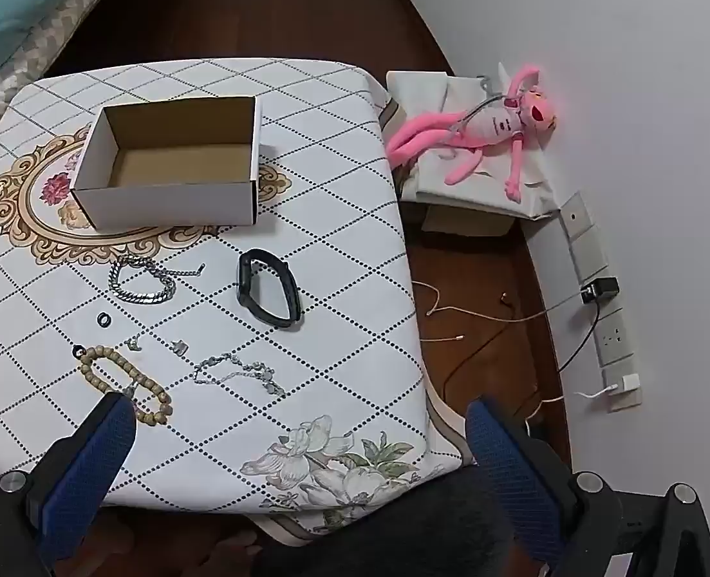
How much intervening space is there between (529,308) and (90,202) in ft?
2.97

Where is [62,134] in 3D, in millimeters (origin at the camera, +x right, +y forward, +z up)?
(-373, 382, 203)

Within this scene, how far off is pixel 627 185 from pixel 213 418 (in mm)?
739

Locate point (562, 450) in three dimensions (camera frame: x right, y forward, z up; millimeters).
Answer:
(472, 742, -353)

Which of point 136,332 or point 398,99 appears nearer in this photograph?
point 136,332

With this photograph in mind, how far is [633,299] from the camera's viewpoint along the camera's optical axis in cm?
59.1

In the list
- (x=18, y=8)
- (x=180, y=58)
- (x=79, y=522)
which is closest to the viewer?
(x=79, y=522)

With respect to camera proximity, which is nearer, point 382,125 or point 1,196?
point 1,196

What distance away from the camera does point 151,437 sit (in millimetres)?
284

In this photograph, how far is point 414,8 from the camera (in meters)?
1.37

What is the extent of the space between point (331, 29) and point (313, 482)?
1.54 m

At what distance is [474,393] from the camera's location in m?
0.82

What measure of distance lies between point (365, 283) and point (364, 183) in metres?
0.12

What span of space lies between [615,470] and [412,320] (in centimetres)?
60.4

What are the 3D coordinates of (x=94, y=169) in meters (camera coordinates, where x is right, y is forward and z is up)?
(-0.259, 0.323, 0.121)

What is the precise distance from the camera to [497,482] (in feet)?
0.30

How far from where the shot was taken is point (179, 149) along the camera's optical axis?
1.319ft

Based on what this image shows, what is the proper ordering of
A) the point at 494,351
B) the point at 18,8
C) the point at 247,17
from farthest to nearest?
1. the point at 247,17
2. the point at 494,351
3. the point at 18,8

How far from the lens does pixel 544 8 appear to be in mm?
672

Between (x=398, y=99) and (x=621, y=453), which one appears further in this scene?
(x=398, y=99)

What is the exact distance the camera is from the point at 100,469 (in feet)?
0.25

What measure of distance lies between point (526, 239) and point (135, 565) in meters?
1.11

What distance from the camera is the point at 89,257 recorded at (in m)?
0.33
